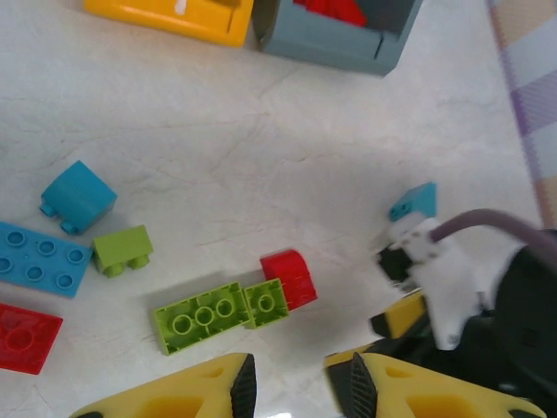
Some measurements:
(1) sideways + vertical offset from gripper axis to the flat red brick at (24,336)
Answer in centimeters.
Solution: left: 15.5, down: 7.1
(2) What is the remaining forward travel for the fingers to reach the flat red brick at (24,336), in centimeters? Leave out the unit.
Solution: 9.3
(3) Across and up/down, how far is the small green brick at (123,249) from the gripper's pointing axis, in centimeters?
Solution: left: 11.2, down: 4.1
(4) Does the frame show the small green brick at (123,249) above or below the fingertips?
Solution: above
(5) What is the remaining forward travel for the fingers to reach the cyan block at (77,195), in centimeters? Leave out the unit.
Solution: 15.0
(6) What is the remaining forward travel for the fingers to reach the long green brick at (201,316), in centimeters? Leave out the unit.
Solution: 14.6
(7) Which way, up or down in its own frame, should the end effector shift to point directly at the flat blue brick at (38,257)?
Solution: down
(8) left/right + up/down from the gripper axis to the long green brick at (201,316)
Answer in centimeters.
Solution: left: 7.1, down: 9.9
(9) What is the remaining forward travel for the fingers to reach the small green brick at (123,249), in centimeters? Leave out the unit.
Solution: 13.8
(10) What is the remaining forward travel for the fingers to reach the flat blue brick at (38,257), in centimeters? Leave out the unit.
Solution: 12.4
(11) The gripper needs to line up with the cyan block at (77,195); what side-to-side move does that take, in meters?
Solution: left: 0.139
